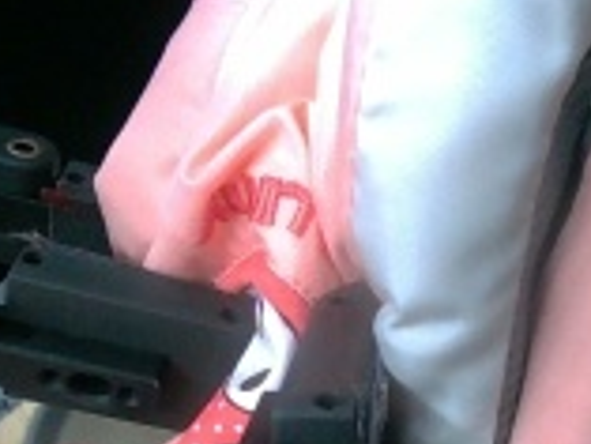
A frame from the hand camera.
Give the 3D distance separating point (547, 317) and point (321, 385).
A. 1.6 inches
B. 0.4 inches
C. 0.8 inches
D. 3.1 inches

C

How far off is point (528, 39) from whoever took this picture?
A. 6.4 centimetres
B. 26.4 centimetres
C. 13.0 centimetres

A

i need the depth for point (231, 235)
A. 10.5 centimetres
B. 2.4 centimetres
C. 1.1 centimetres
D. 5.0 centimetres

A

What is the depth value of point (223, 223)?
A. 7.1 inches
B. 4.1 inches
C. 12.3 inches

B

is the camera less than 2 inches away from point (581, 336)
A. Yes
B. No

B

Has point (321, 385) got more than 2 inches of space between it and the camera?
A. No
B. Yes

B

